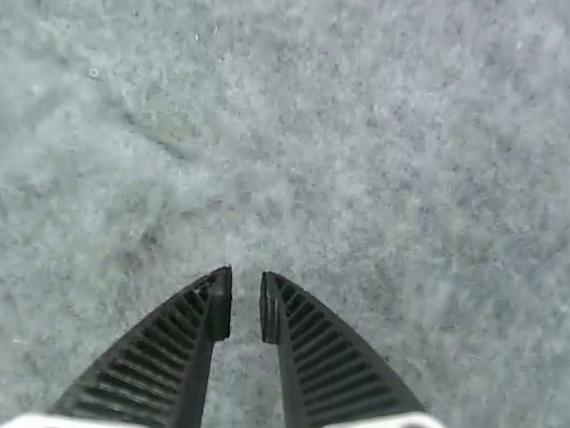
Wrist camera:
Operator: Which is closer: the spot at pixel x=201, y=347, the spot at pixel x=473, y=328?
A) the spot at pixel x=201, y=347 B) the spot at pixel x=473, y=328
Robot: A
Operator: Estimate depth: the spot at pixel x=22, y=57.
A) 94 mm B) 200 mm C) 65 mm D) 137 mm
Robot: D
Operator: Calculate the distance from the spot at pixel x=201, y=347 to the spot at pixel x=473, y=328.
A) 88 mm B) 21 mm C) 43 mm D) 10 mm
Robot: A
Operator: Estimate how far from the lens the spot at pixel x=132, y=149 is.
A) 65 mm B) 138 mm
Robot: B
